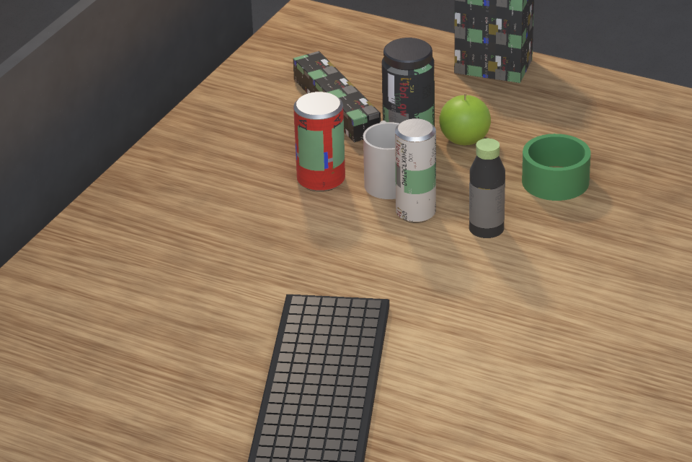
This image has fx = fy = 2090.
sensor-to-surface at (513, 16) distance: 9.8 feet
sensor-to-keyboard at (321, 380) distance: 8.1 feet
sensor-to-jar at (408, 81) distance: 9.2 feet
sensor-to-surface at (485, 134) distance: 9.5 feet
